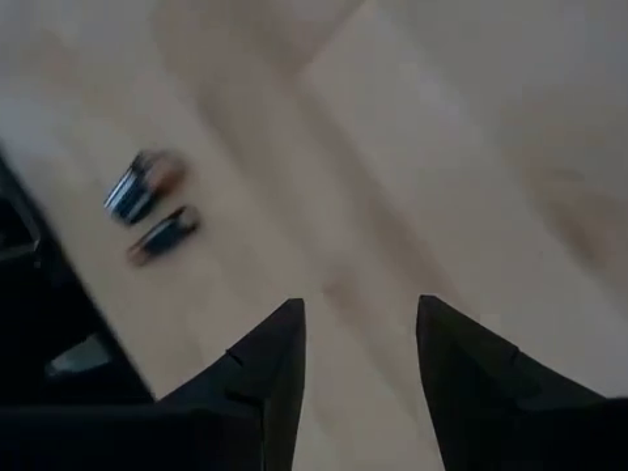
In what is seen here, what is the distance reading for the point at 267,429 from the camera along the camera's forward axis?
6.2cm

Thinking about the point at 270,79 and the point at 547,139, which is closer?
the point at 547,139

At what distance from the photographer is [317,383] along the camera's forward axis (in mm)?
206

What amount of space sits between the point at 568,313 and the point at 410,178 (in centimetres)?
7.4

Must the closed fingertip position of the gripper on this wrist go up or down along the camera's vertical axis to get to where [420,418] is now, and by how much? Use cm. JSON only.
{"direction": "down", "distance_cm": 6.0}

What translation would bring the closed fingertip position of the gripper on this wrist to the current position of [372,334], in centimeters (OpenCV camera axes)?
(1.4, 2.4, 7.7)

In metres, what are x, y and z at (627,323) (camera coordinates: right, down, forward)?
(0.104, 0.029, 0.140)

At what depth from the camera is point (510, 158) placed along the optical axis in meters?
0.147

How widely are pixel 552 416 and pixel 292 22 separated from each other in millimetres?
168

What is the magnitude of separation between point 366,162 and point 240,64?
0.074 meters

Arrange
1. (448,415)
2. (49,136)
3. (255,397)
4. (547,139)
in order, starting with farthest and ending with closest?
(49,136), (547,139), (448,415), (255,397)

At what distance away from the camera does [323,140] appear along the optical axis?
0.583ft

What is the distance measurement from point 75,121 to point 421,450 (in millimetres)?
255

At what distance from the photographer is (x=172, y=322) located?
0.246 m

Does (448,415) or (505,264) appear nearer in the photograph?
(448,415)

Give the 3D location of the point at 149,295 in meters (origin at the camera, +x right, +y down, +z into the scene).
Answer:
(-0.096, 0.035, 0.250)

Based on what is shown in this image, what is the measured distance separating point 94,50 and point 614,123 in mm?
243

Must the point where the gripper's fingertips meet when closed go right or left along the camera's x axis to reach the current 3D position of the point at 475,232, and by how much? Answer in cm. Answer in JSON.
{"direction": "right", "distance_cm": 4.8}

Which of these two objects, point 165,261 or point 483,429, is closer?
point 483,429

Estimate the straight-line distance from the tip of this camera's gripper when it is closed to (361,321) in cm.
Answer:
8.1

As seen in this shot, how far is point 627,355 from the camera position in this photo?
142 millimetres

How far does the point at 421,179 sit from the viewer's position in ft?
0.533

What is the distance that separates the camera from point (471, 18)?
0.143 m

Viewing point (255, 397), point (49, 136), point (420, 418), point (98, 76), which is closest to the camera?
point (255, 397)

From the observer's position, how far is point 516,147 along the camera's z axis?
0.145 m

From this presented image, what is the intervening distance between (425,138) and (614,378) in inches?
4.20

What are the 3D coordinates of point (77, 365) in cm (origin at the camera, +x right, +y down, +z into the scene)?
(-16.2, 8.9, 29.0)
